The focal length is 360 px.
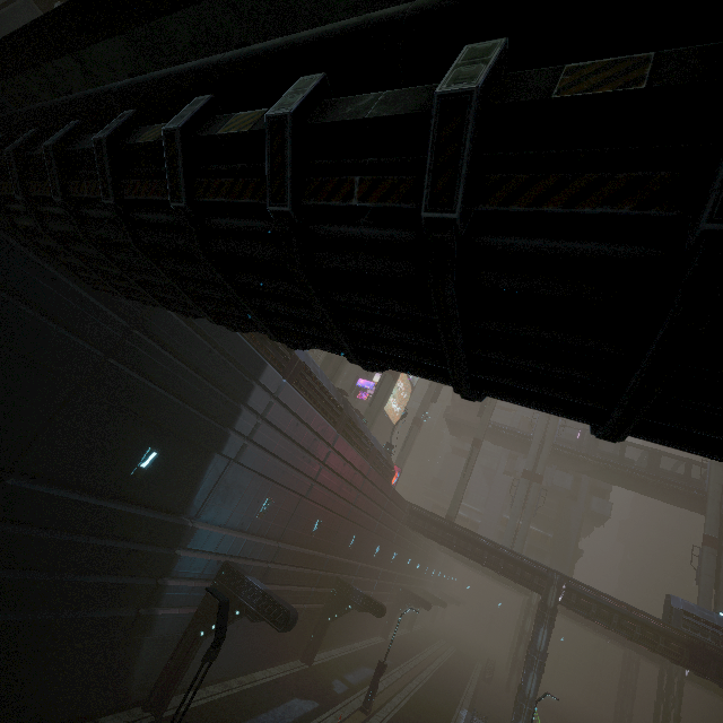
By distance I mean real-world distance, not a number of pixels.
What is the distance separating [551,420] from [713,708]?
52.6m

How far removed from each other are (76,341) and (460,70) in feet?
31.0

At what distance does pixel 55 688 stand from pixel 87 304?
1066cm

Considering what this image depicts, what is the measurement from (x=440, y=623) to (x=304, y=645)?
178 feet

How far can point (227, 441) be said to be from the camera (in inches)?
506

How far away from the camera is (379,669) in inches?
808

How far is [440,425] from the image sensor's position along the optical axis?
76.4 metres

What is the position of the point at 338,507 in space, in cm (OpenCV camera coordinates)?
(-138, 871, 2152)

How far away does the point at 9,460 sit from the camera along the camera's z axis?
7.89 metres

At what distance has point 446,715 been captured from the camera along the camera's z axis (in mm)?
25547

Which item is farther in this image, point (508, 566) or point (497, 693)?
point (497, 693)

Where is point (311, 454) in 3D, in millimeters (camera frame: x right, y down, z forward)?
(-2471, 4580, 17766)

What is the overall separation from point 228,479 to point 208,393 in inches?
155

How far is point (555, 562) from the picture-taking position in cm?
4869

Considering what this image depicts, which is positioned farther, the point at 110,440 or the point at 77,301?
the point at 110,440

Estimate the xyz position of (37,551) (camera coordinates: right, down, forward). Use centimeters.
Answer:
(-769, 452, 859)

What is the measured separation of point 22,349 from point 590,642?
9452cm

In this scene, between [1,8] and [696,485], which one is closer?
[1,8]

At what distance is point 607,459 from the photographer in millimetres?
42469

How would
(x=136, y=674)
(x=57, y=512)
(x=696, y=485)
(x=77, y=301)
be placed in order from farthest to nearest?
(x=696, y=485) > (x=136, y=674) > (x=57, y=512) > (x=77, y=301)

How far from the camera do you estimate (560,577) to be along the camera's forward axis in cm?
2856

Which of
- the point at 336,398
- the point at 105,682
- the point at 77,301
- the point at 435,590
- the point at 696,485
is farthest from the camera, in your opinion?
the point at 435,590

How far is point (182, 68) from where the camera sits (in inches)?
150
